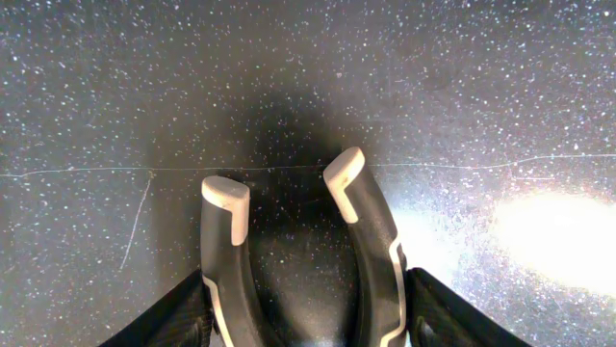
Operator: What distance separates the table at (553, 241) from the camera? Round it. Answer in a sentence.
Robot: I'd say 11 centimeters.
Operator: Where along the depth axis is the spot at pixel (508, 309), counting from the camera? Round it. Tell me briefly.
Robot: 11 centimeters from the camera.
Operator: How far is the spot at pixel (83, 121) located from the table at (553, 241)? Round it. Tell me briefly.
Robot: 16 centimeters or so.
